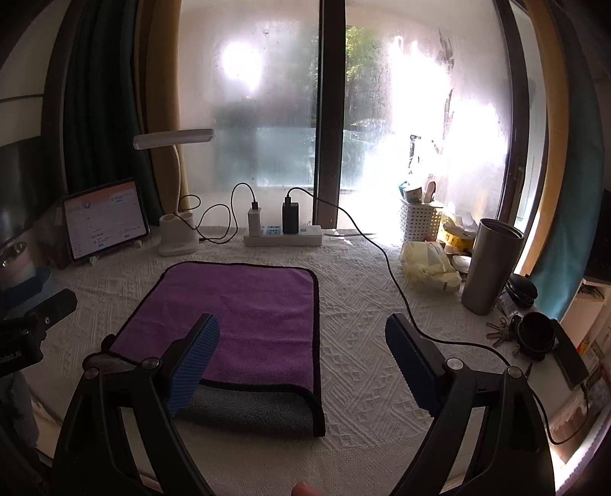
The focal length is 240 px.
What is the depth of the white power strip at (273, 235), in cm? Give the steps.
True span ≈ 18.5 cm
Opposite edges: (244, 236), (322, 235)
Apparent span = √((322 - 244)² + (236 - 235)²) = 78 px
Distance from the camera = focal length · true span / apparent span = 240 · 18.5 / 78 = 56.9 cm
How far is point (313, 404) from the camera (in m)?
0.20
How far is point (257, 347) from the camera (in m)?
0.28
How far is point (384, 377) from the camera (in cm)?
23.8
